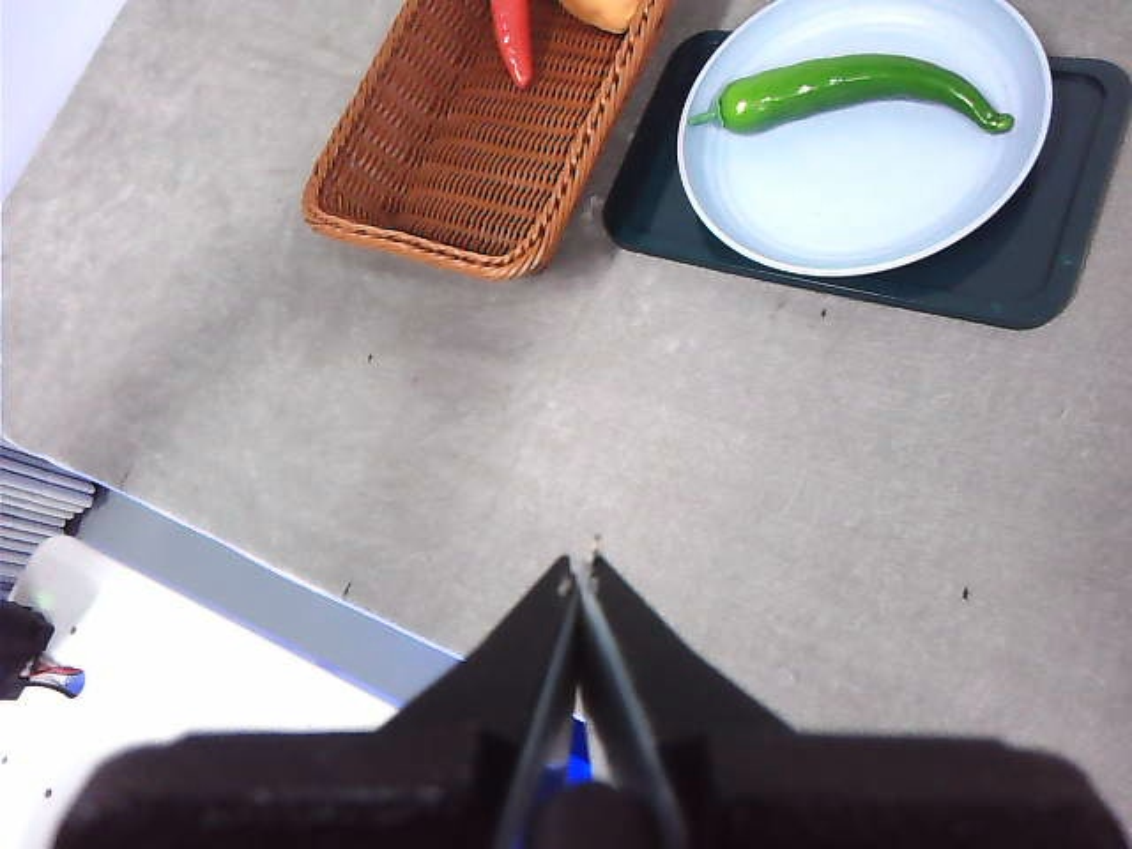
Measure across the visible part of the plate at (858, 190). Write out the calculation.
True span: about 19.7 cm
Edges: (678, 137), (1044, 137)
Apparent span = 1044 - 678 = 366 px
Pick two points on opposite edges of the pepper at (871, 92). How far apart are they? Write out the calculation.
True span: about 14.0 cm
Edges: (722, 92), (979, 92)
Apparent span = 979 - 722 = 257 px
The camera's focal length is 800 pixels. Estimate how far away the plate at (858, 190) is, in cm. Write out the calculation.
Distance = focal length * true span / apparent span = 800 * 19.7 / 366 = 43.1 cm
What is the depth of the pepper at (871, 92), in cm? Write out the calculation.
Distance = focal length * true span / apparent span = 800 * 14.0 / 257 = 43.6 cm
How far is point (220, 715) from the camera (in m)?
0.50
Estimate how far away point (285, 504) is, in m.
0.53
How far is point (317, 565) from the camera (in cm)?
50.9
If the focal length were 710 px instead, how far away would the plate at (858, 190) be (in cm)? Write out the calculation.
Distance = focal length * true span / apparent span = 710 * 19.7 / 366 = 38.2 cm
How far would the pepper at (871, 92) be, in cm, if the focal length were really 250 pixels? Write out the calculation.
Distance = focal length * true span / apparent span = 250 * 14.0 / 257 = 13.6 cm
